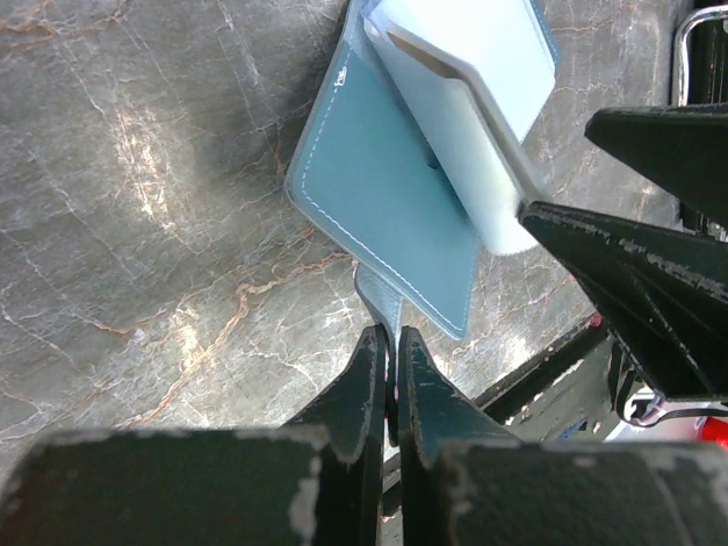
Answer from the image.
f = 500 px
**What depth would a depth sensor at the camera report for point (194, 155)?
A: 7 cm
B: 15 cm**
B

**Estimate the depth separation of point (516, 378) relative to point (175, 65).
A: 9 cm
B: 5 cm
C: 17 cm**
C

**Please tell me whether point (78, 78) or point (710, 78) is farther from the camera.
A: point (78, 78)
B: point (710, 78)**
B

